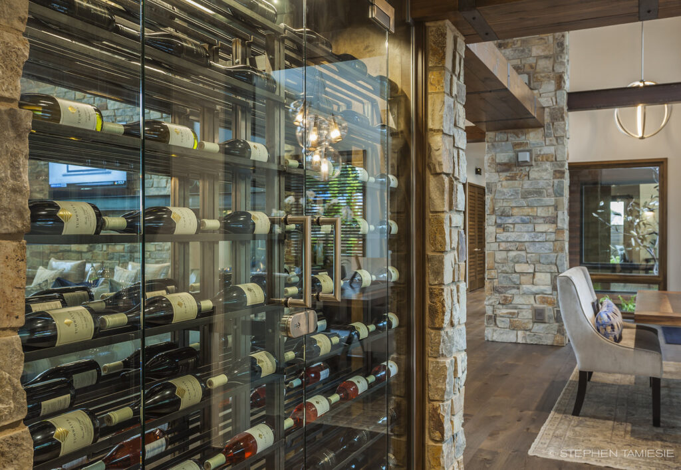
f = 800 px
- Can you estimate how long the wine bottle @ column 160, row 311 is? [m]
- 0.30 m
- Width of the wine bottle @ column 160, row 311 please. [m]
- 0.07 m
